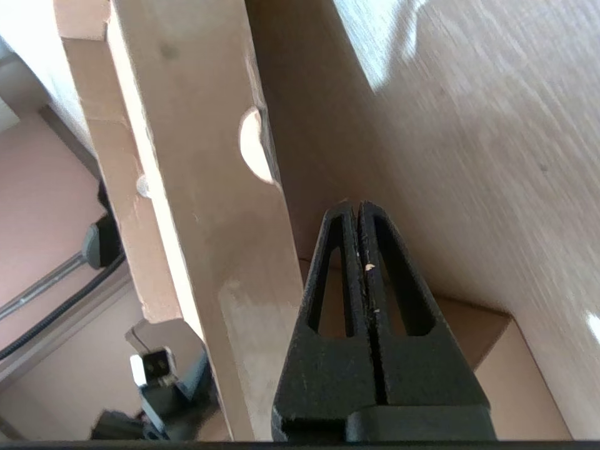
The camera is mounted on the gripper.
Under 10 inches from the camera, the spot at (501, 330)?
Yep
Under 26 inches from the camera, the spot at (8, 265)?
Nope
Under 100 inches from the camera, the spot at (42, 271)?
Yep
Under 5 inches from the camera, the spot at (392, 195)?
Nope
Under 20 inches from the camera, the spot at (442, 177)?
Yep
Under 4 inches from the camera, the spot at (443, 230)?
Nope
